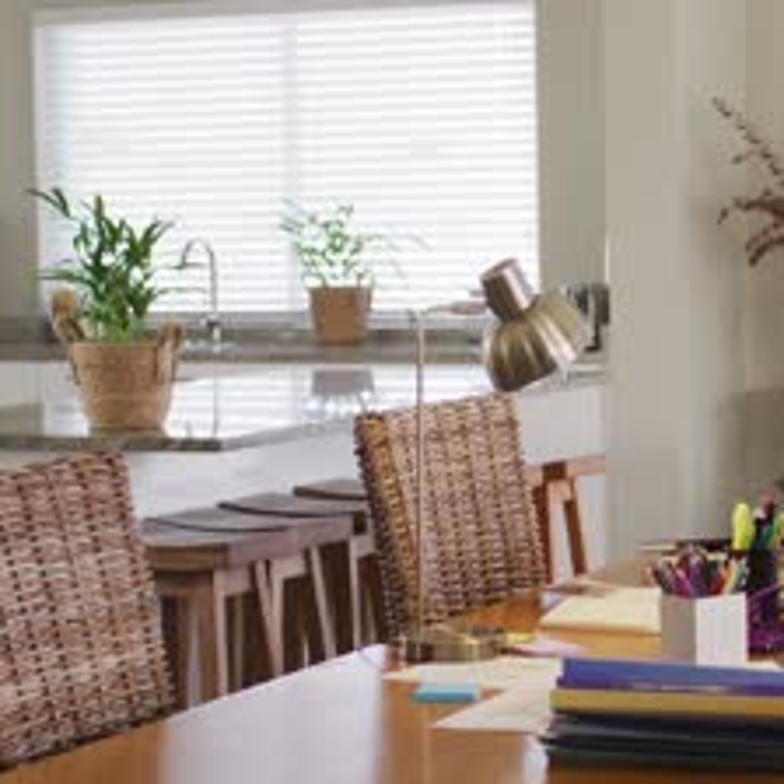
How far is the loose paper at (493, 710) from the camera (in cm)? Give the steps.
Opposite edges: (435, 723), (549, 723)
Physical span: about 12.7 cm
Apparent span = 549 - 435 = 114 px
Focal length: about 2390 px
Distance from the camera = focal length * physical span / apparent span = 2390 * 12.7 / 114 = 266.3 cm
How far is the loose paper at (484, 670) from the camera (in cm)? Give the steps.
Opposite edges: (386, 677), (560, 670)
Physical span: about 21.5 cm
Apparent span = sqrt((560 - 386)^2 + (677 - 670)^2) = 174 px
Distance from the camera = focal length * physical span / apparent span = 2390 * 21.5 / 174 = 295.3 cm
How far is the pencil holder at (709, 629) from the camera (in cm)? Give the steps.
Opposite edges: (659, 628), (748, 628)
Physical span: about 10.7 cm
Apparent span = 748 - 659 = 89 px
Distance from the camera = focal length * physical span / apparent span = 2390 * 10.7 / 89 = 287.3 cm
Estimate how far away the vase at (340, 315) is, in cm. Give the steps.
Opposite edges: (309, 313), (370, 313)
Physical span: about 19.2 cm
Apparent span = 370 - 309 = 61 px
Distance from the camera = focal length * physical span / apparent span = 2390 * 19.2 / 61 = 752.3 cm
